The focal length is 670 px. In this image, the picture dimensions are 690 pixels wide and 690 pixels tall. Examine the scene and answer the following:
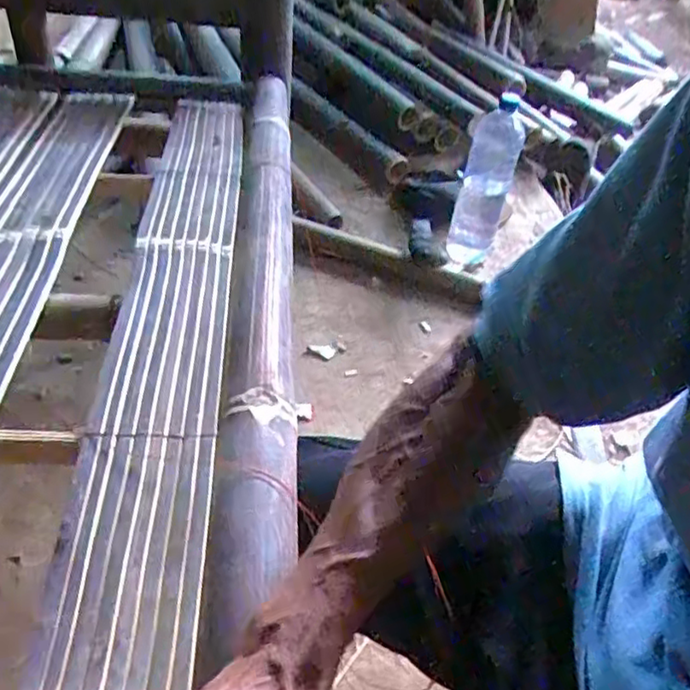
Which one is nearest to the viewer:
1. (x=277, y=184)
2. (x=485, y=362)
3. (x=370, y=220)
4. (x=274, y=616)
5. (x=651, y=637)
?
(x=274, y=616)

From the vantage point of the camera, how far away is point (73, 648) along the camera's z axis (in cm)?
37.7

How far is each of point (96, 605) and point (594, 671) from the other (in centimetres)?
32.2

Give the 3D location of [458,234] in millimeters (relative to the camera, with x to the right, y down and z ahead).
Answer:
(208, -203, 1226)

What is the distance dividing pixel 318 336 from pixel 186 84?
1.399ft

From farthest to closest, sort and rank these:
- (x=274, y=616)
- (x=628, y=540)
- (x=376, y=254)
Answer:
(x=376, y=254)
(x=628, y=540)
(x=274, y=616)

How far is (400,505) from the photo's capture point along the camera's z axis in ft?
1.216

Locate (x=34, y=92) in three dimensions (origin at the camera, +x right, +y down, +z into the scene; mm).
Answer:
(-425, -346, 915)

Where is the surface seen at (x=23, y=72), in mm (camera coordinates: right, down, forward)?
(-431, -366, 896)

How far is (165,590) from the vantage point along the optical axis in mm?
404

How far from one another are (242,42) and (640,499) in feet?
2.989

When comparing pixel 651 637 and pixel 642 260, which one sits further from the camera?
pixel 651 637

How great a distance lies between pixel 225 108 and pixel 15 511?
1.992ft

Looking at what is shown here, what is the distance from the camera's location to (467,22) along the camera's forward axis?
2069 millimetres

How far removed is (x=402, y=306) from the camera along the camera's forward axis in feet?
3.869

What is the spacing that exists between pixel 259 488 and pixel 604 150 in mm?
1675

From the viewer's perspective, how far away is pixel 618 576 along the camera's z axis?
1.562ft

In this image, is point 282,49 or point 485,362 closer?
point 485,362

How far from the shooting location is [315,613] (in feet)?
1.089

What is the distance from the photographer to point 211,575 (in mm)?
410

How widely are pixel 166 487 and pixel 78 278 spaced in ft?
2.656

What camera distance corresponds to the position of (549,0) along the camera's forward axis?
7.448 feet

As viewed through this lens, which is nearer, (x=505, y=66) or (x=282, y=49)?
(x=282, y=49)
